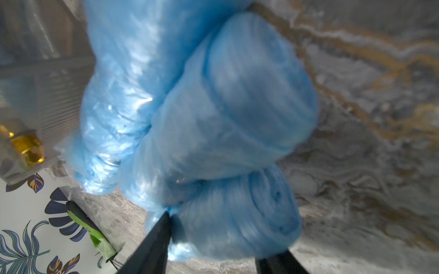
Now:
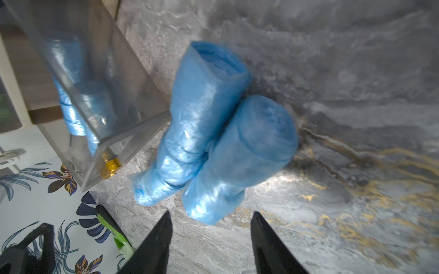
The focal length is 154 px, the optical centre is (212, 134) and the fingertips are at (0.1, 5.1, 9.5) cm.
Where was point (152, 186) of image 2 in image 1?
[84, 165]
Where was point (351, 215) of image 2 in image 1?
[373, 176]
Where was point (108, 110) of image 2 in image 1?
out of view
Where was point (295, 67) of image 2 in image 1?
out of view
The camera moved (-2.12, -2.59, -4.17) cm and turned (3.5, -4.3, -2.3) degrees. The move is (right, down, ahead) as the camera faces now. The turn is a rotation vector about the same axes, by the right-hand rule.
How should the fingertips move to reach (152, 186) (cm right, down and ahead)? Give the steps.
Match in image 1: (84, 165)
Lens distortion: small
Without the rotation = (84, 165) rotated by (-3.5, 4.3, 2.3) degrees = (100, 168)
Parallax in x = 100 - 152 = -52 px
Pixels from centre = 100 - 212 = -112 px
Depth = (focal length * move right - pixels from centre * move ahead) / parallax = (154 * (-2.12) - (-112) * (-4.17)) / (-52) = (-326.48 - 467.04) / (-52) = -793.52 / (-52) = 15.3 cm
Right of the camera ≈ -5.9 cm
Down from the camera ≈ 4.9 cm
Offset = (right, down, depth) - fingertips = (-5.9, 4.9, 15.3) - (0.1, 5.1, 9.5) = (-6.0, -0.2, 5.8) cm
Is that point where the fingertips would close? no
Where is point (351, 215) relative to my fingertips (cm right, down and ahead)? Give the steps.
Match in image 1: (373, 176)
Lens distortion: small
Without the rotation = (373, 176) rotated by (-3.5, 4.3, 2.3) degrees = (401, 198)
Parallax in x = 401 - 351 = 50 px
Pixels from centre = 401 - 212 = 189 px
Depth = (focal length * move right - pixels from centre * move ahead) / parallax = (154 * (-2.12) - 189 * (-4.17)) / 50 = (-326.48 - (-788.13)) / 50 = 461.65 / 50 = 9.2 cm
Right of the camera ≈ 8.4 cm
Down from the camera ≈ 4.6 cm
Offset = (right, down, depth) - fingertips = (8.4, 4.6, 9.2) - (0.1, 5.1, 9.5) = (8.3, -0.5, -0.3) cm
Is that point where the fingertips would close? no
